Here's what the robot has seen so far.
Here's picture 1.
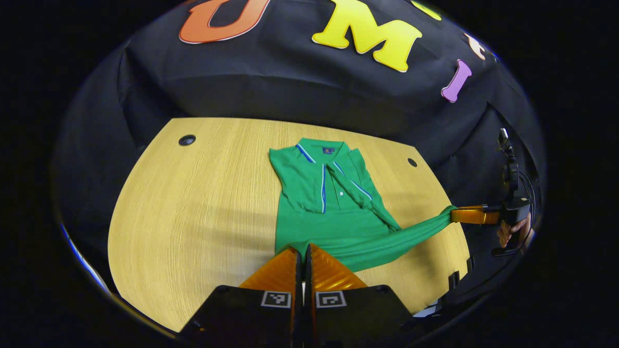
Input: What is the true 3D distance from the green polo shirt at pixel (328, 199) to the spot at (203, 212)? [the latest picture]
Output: About 257 millimeters apart.
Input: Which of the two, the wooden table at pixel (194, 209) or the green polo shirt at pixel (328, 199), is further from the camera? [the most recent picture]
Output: The green polo shirt lies farther out.
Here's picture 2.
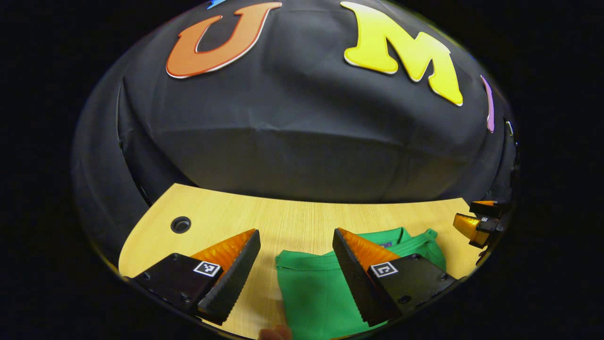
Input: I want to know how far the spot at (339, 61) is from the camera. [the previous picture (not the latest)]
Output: The spot at (339, 61) sits about 388 millimeters away.
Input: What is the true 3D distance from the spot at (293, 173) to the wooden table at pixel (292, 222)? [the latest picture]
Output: About 115 millimeters apart.
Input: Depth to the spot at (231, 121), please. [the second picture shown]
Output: About 255 millimeters.
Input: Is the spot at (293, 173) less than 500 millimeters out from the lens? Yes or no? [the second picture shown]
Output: yes
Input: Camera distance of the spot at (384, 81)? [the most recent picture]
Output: Its depth is about 190 millimeters.
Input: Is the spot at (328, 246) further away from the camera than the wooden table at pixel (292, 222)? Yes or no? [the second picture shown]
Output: no
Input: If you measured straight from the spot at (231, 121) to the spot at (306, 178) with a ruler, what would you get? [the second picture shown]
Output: approx 205 millimeters
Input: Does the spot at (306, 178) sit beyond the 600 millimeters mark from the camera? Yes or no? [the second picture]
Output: no
